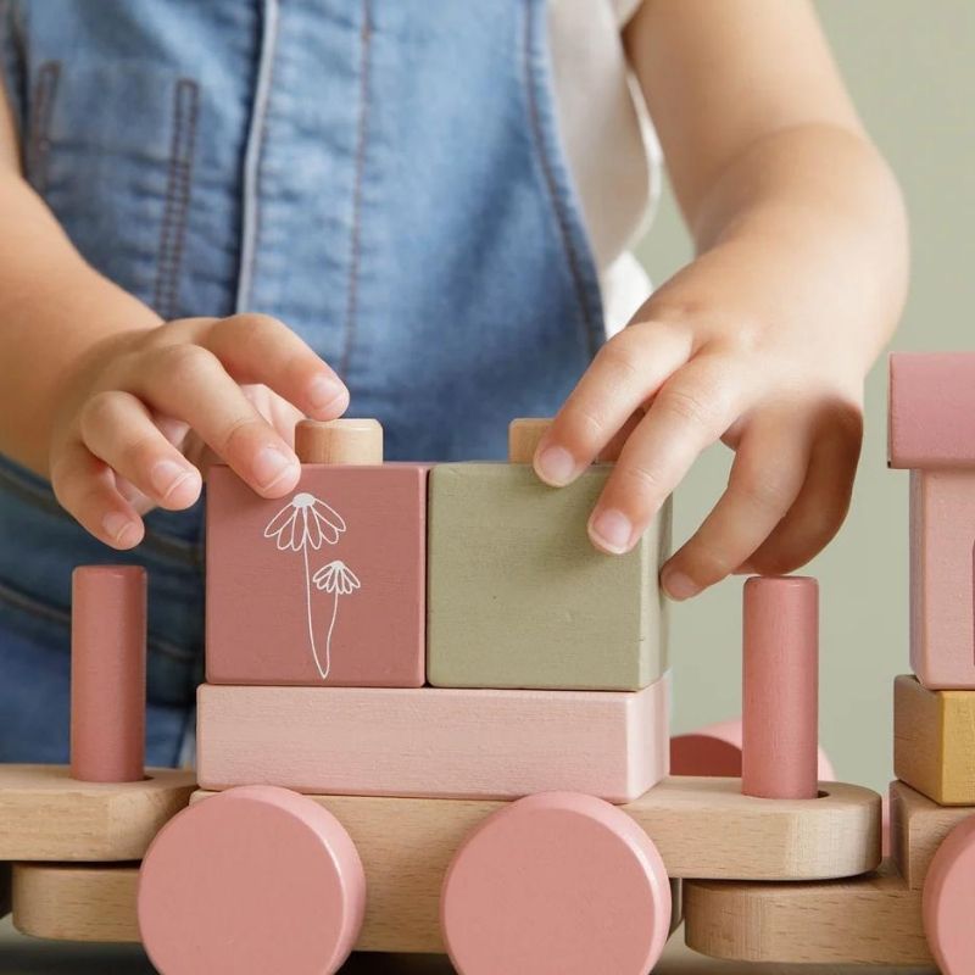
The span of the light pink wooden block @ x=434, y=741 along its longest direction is 77 millimeters.
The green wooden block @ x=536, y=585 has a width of 43 millimeters.
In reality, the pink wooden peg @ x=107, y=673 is 13 millimeters wide.
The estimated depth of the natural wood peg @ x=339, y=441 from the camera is 393 millimeters.
